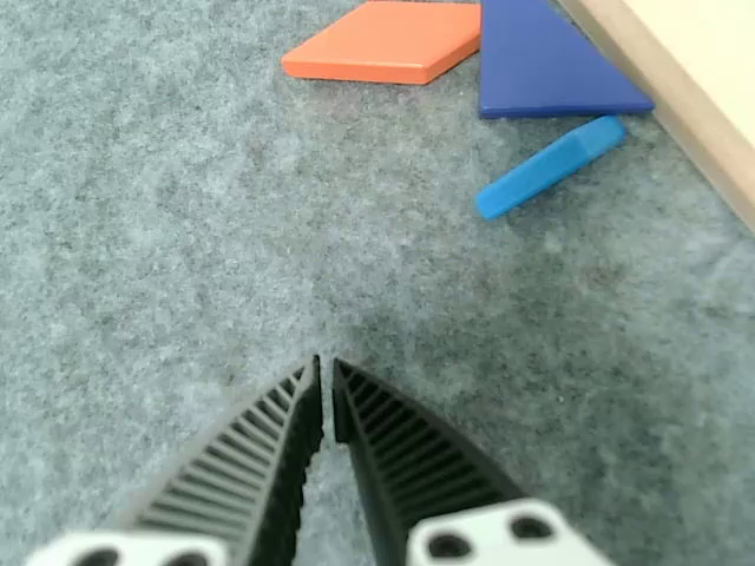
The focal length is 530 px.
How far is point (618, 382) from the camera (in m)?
0.122
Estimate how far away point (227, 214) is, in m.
0.152
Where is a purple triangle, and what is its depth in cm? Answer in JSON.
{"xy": [543, 65], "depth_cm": 13.9}
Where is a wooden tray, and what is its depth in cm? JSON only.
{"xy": [696, 71], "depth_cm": 13.1}
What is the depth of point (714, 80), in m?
0.129
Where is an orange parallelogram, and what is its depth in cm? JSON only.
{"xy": [383, 44], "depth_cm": 15.0}
